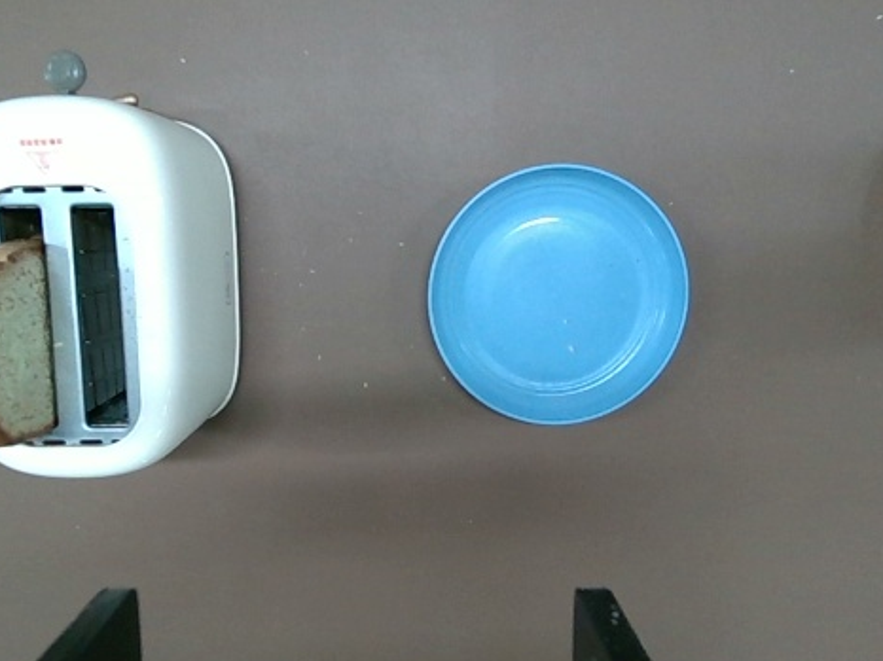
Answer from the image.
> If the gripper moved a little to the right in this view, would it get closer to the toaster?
no
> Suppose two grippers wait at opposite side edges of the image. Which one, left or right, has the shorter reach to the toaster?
left
